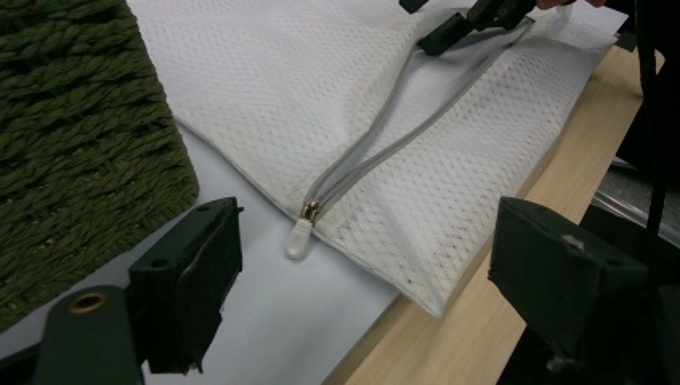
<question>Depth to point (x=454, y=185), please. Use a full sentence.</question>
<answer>Along the camera's viewing axis, point (x=454, y=185) is 216 mm out.</answer>
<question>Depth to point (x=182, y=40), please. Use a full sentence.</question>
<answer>Along the camera's viewing axis, point (x=182, y=40) is 267 mm out.</answer>
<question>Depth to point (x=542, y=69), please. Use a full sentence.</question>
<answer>Along the camera's viewing axis, point (x=542, y=69) is 301 mm out.</answer>
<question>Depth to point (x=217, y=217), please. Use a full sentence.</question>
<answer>Along the camera's viewing axis, point (x=217, y=217) is 87 mm out.</answer>
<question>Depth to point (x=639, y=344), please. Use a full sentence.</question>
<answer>Along the camera's viewing axis, point (x=639, y=344) is 60 mm out.</answer>
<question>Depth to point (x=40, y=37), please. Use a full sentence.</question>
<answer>Along the camera's viewing axis, point (x=40, y=37) is 96 mm out.</answer>
